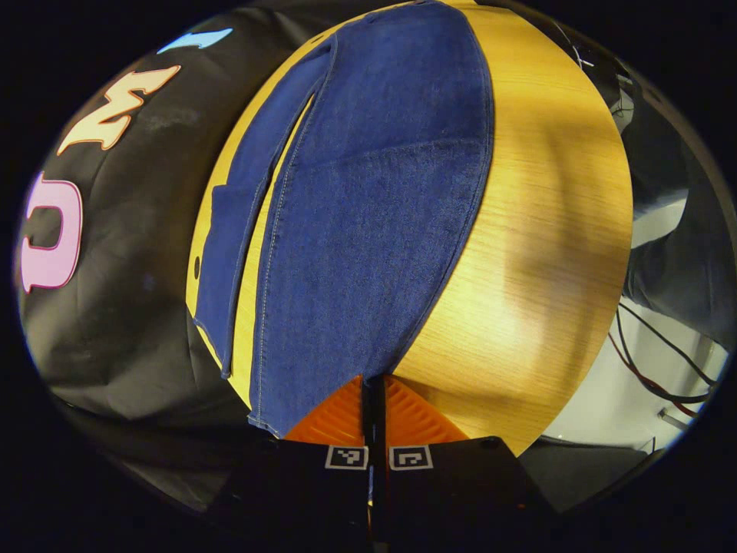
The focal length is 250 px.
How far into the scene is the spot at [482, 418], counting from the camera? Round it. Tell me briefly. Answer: Estimated at 10 cm.
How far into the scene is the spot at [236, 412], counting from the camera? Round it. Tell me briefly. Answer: Estimated at 58 cm.
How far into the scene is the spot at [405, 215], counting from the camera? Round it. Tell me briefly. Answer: Estimated at 14 cm.
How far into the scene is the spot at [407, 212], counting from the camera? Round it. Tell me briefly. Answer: Estimated at 14 cm.
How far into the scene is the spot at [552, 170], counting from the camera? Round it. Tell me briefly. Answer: Estimated at 8 cm.
